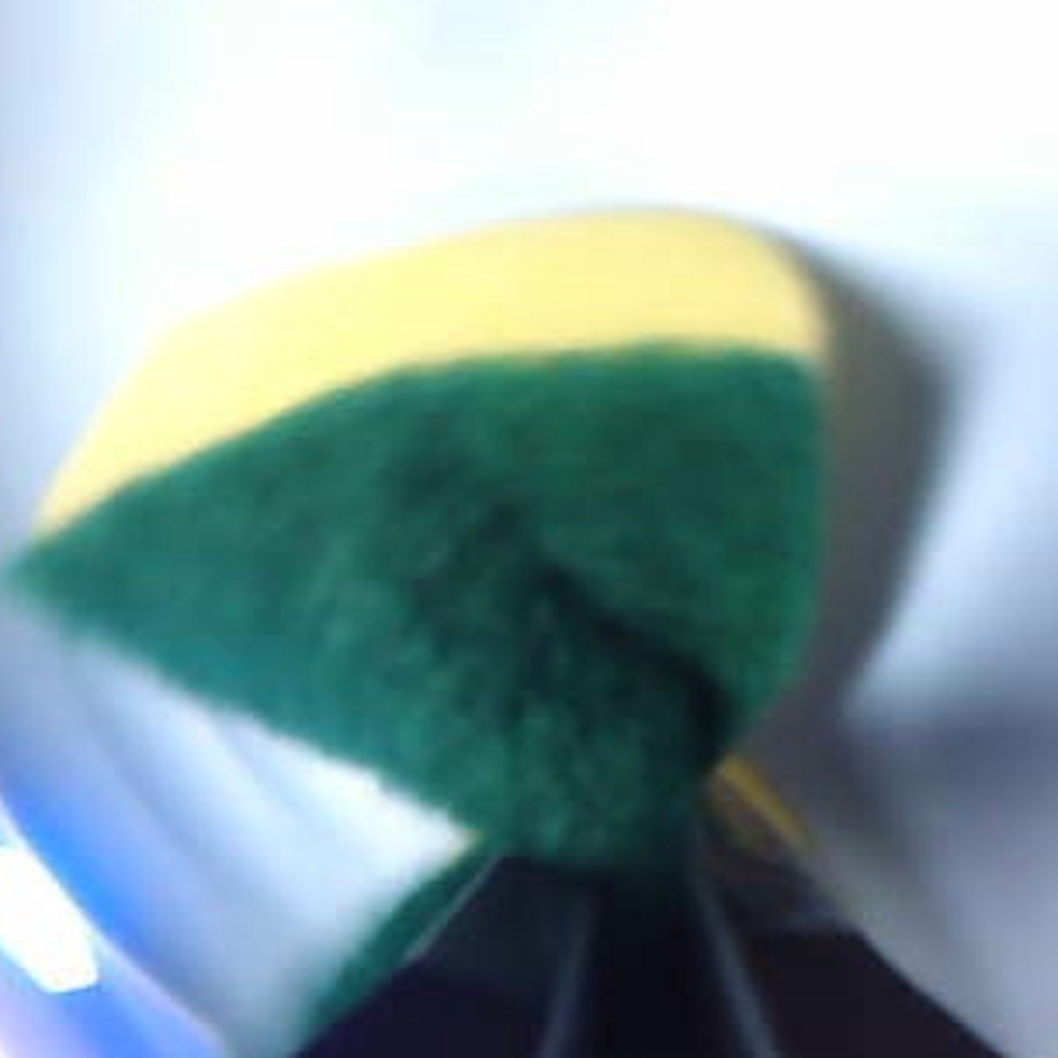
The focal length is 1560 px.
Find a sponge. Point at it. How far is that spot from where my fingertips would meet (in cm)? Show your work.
Where the fingertips would meet: at (640, 821), depth ≈ 13.4 cm
Sponge: at (463, 508), depth ≈ 14.9 cm
Ahead = object depth − fingertip depth = 14.9 − 13.4 = 1.5 cm
Right of the fingertips ≈ -1.7 cm
Down from the fingertips ≈ -2.7 cm
Distance = √(ahead² + right² + down²) = √(1.5² + (-1.7)² + (-2.7)²) = 3.5 cm
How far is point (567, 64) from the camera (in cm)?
16.3
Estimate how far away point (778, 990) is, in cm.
9.4
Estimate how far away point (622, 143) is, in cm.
16.3
